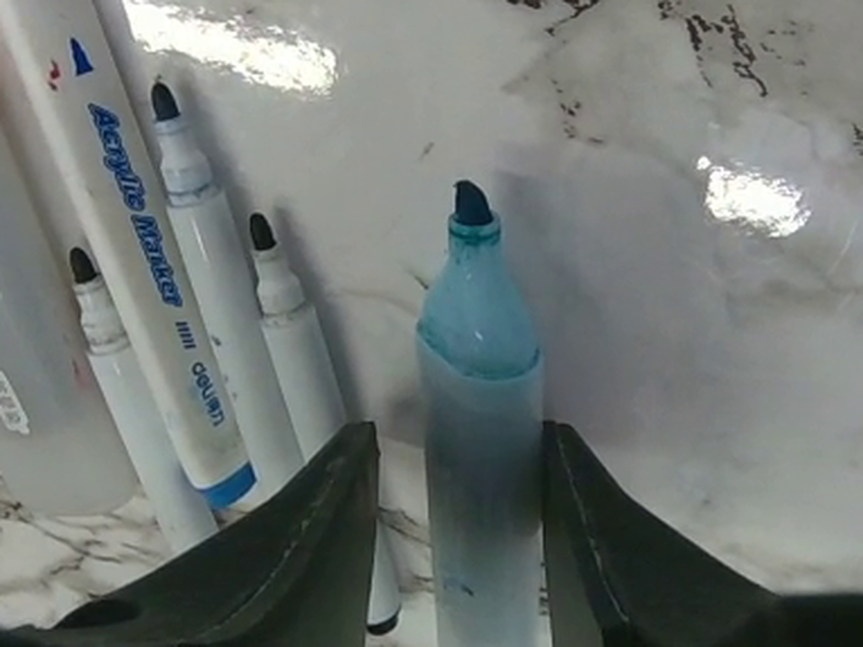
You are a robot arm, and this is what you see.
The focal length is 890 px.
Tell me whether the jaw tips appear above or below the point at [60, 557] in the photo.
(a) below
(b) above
b
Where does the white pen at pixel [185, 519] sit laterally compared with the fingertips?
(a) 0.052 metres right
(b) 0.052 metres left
b
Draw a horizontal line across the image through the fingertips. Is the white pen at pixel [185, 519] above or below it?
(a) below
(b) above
a
